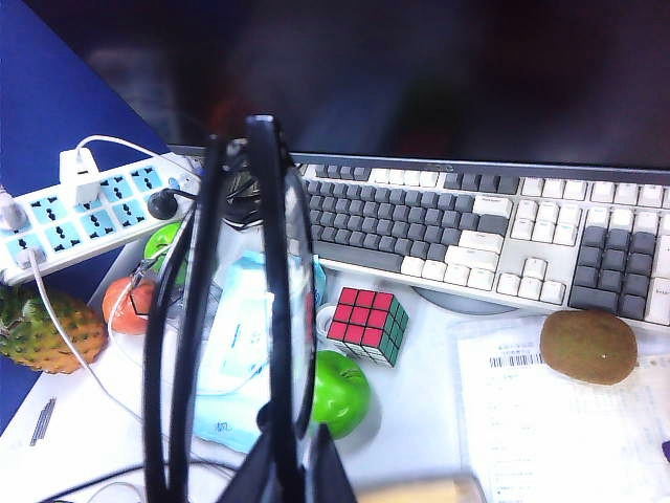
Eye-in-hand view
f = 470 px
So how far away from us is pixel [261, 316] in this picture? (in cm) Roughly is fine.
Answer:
Around 53 centimeters.
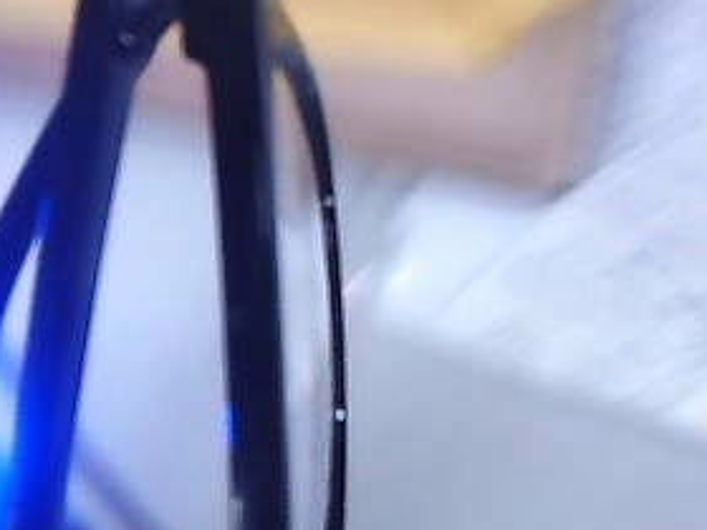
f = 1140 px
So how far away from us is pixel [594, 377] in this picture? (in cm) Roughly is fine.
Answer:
Around 25 centimeters.
